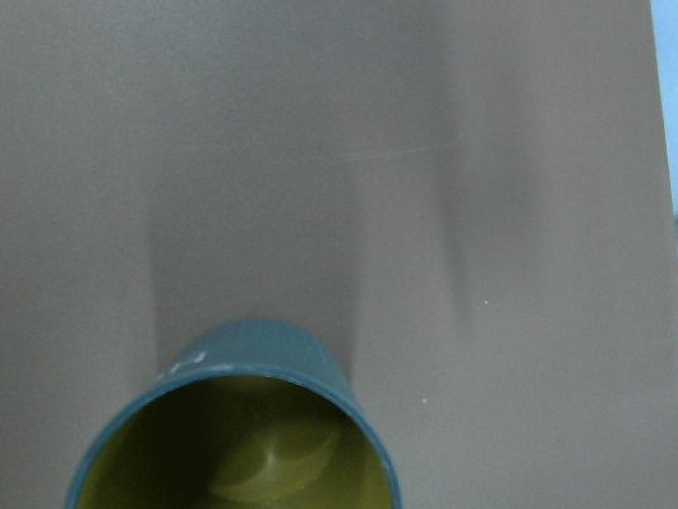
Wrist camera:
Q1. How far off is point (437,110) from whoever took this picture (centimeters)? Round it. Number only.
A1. 24

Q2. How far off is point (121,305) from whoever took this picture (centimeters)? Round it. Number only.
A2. 23

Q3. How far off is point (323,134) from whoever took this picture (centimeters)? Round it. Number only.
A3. 24

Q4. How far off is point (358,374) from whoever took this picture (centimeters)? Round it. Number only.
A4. 24

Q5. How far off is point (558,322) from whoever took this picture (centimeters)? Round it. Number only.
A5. 25

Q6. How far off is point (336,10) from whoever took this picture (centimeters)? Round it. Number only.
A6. 23

